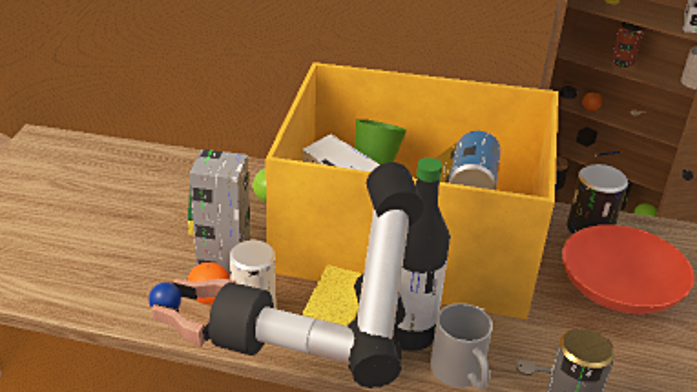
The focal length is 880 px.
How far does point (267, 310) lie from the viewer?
3.483ft

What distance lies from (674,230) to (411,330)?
0.542 metres

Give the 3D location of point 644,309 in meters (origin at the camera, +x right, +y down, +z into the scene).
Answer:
(0.416, 0.161, 1.318)

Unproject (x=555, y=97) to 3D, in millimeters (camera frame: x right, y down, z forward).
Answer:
(321, -155, 1439)

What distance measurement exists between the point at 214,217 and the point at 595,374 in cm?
56.4

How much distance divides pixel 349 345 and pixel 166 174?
70.6 cm

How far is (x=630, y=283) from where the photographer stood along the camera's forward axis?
55.98 inches

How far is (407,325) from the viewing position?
1257 mm

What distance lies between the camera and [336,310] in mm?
1285

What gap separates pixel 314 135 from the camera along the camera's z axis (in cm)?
158.6

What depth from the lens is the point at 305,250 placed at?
4.459 feet

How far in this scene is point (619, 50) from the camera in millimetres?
2797

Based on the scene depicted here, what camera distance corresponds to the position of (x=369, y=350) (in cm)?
99.9

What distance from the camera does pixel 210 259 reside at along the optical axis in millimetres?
1361

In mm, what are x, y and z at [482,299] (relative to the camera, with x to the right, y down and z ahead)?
(195, 155, 1346)

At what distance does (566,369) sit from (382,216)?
312 millimetres
